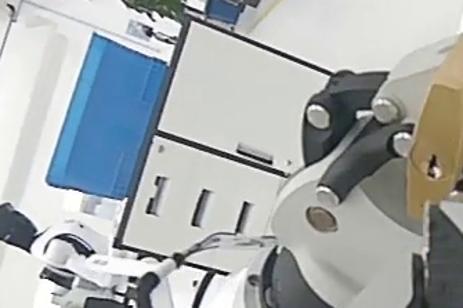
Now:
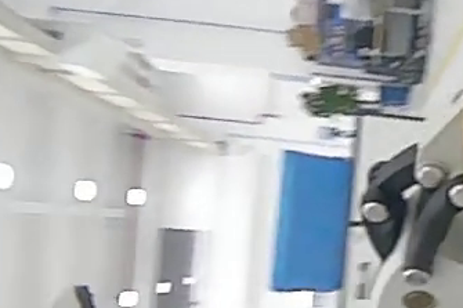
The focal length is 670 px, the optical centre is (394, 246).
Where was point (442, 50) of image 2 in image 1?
out of view
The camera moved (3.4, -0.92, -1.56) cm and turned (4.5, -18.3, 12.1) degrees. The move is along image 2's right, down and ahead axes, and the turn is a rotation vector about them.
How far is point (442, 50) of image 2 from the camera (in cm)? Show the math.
In image 1: out of view, so can't triangulate
Depth ≈ 546.3 cm
